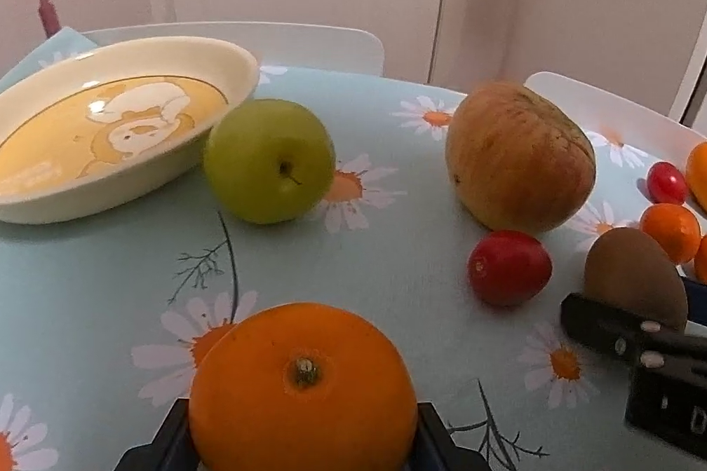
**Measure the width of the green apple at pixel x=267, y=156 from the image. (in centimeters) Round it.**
Roughly 5 centimeters

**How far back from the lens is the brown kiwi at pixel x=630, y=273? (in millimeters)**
Roughly 129 millimeters

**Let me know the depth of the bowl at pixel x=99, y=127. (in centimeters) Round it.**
Roughly 23 centimeters

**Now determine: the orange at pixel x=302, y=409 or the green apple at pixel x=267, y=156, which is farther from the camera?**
The green apple

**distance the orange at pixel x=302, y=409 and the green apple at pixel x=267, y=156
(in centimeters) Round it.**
Roughly 10 centimeters

